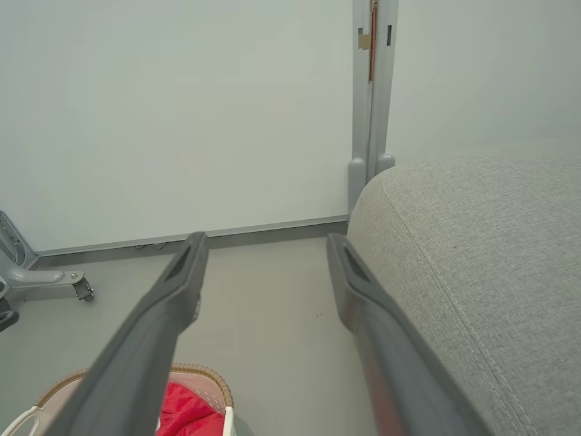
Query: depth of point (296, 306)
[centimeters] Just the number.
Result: 66.8
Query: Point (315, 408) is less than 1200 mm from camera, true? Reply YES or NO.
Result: YES
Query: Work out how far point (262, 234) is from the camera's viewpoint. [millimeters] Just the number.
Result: 902
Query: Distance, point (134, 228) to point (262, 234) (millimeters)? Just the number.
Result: 366
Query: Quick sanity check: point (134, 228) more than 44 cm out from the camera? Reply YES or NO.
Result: YES
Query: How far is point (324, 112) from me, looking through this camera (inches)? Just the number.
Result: 25.8
